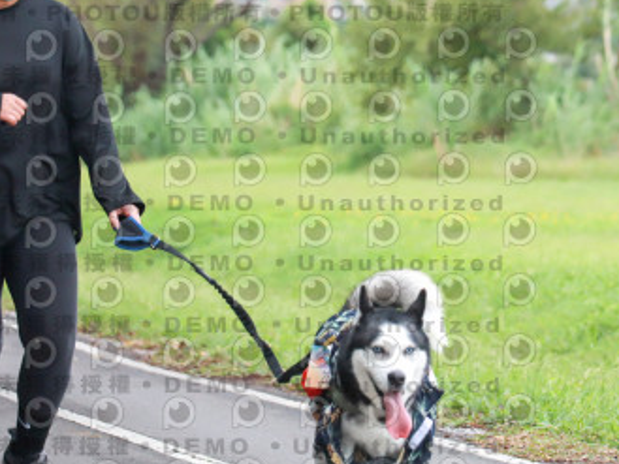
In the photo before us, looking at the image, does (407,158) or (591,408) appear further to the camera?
(407,158)

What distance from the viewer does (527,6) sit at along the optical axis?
6813 cm

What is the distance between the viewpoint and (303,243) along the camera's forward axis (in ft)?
122

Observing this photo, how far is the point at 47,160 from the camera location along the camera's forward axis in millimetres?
12416

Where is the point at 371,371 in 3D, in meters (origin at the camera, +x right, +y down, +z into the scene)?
(0.23, 0.51, 11.53)

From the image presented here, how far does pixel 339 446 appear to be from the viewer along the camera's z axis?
11987 mm

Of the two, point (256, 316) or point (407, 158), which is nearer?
point (256, 316)

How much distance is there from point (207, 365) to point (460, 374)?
282 centimetres

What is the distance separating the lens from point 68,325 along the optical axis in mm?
12606

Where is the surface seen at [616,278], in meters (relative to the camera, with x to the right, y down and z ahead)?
(2.79, 0.43, 28.62)

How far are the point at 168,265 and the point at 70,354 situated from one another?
23742 mm

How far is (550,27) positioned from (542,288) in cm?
4145

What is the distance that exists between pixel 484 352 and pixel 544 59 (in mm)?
46729

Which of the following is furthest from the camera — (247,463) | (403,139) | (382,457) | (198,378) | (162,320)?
(403,139)

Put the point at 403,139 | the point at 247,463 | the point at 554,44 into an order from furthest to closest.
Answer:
the point at 554,44
the point at 403,139
the point at 247,463

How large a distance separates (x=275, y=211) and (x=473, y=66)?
15.7m

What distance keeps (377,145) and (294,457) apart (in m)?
47.3

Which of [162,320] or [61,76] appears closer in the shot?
[61,76]

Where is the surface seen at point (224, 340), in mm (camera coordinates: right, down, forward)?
(-671, 865, 24953)

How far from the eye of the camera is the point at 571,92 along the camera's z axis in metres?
63.0

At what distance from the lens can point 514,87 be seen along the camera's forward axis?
63.6 m

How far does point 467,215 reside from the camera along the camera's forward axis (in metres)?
42.7

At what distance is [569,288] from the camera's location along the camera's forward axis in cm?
2851
